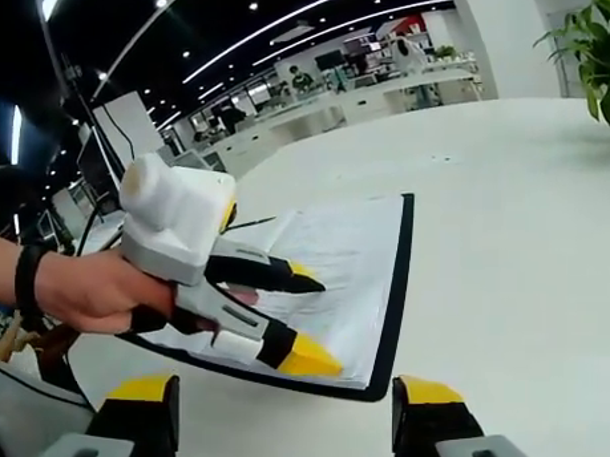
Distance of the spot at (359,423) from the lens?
161 mm
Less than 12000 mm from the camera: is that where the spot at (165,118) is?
yep
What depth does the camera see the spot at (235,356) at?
171 mm
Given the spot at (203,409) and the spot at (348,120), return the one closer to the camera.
the spot at (203,409)
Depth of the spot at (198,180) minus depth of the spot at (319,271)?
-152 mm
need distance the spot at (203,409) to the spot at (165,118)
5893 mm
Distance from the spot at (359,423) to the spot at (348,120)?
2478 mm
